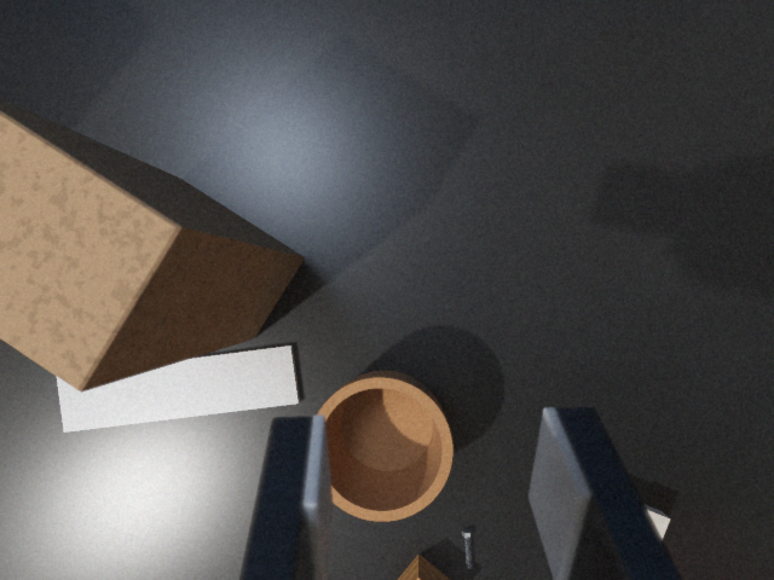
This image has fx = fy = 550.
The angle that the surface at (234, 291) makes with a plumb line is 0°.
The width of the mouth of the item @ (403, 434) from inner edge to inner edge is 0.05 m.
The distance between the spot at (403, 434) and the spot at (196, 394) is 0.10 m.
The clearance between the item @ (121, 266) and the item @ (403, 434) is 0.05 m.
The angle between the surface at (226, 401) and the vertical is 90°.
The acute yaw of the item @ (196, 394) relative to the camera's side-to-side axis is 8°.
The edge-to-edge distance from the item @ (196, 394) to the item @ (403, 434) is 0.02 m.
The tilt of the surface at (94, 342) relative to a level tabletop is 0°.
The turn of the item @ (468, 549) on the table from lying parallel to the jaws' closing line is 89°.
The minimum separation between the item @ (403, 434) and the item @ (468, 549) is 0.04 m.
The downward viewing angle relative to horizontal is 86°.
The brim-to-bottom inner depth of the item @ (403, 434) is 0.04 m.
